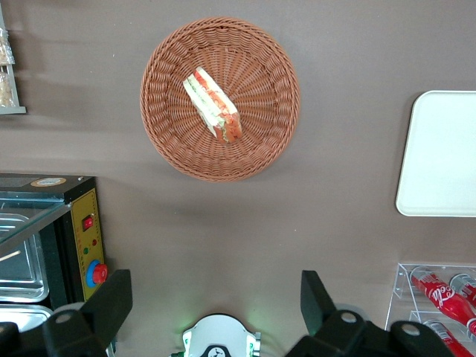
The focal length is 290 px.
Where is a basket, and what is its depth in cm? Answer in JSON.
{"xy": [171, 140], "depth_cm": 57.5}
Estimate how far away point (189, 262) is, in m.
0.692
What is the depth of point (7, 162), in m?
0.626
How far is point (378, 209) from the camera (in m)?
0.643
